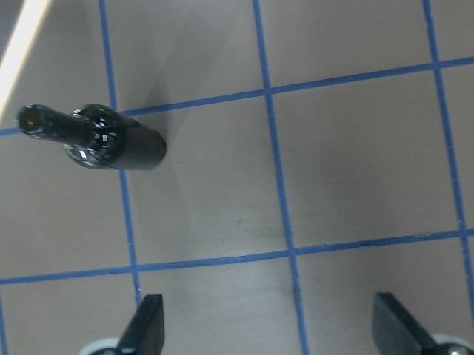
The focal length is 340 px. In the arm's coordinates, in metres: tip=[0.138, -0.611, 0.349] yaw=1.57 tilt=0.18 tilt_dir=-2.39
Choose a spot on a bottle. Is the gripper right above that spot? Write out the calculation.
Bottle: pixel (101, 138)
Going straight down, the gripper lands at: (277, 223)
Offset right in the picture ≈ -0.172 m
Offset up in the picture ≈ 0.104 m
Picture right, in the arm's axes = (cos(yaw), sin(yaw)) = (cos(1.57), sin(1.57)) = (0.001, 1.000)
Picture up, in the arm's axes = (-sin(yaw), cos(yaw)) = (-1.000, 0.001)
Move = offset right × picture right + offset up × picture up = -0.172 × (0.001, 1.000) + 0.104 × (-1.000, 0.001) = (-0.104, -0.172) m
Goal = tip + move = (0.138, -0.611) + (-0.104, -0.172) = (0.034, -0.783) m
Distance to move = √((-0.104)² + (-0.172)²) = 0.201 m
Lined up (within 0.02 m)? 0.201 ≥ 0.02, so no
